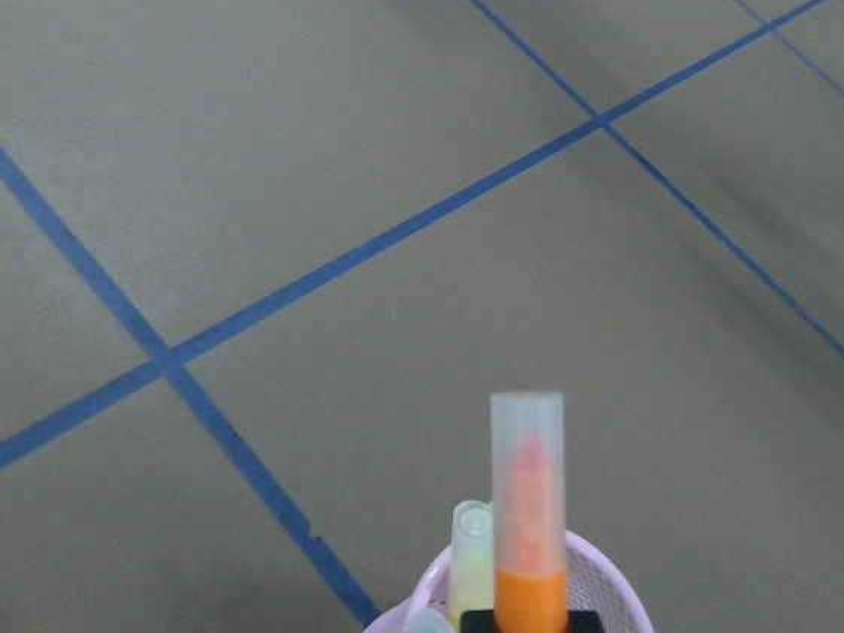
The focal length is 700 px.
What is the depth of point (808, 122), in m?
0.742
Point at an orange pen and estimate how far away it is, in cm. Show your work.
Pixel: (527, 418)
Endpoints: (494, 513), (563, 512)
Size in the image = √((563 − 494)² + (513 − 512)²) = 69 px
Actual size ≈ 1.6 cm
Distance from the camera = focal length × actual size / size in the image = 700 × 1.6 / 69 = 16.2 cm
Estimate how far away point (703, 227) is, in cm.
55.5
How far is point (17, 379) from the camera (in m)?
0.291
